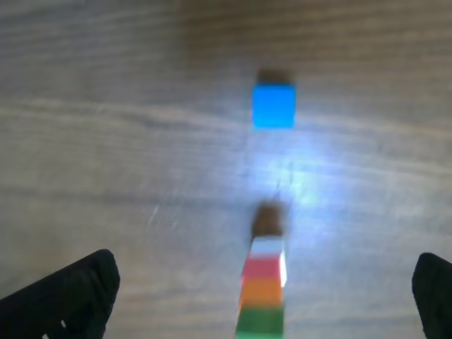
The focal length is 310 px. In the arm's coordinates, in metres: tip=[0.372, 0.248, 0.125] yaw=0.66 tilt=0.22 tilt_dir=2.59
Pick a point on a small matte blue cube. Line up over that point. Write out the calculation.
Small matte blue cube: at (272, 94)
Going straight down, the gripper lands at: (281, 159)
Error right in the image ~ -0.006 m
Error up in the image ~ 0.049 m
Image right, in the arm's axes = (cos(yaw), sin(yaw)) = (cos(0.66), sin(0.66)) = (0.790, 0.613)
Image up, in the arm's axes = (-sin(yaw), cos(yaw)) = (-0.613, 0.790)
Move = error right * image right + error up * image up = -0.006 * (0.790, 0.613) + 0.049 * (-0.613, 0.790) = (-0.035, 0.035) m
Target = tip + move = (0.372, 0.248) + (-0.035, 0.035) = (0.337, 0.283) m
Length of the move = sqrt((-0.035)**2 + 0.035**2) = 0.049 m
Already lined up (within 0.02 m)? 0.049 >= 0.02, so no
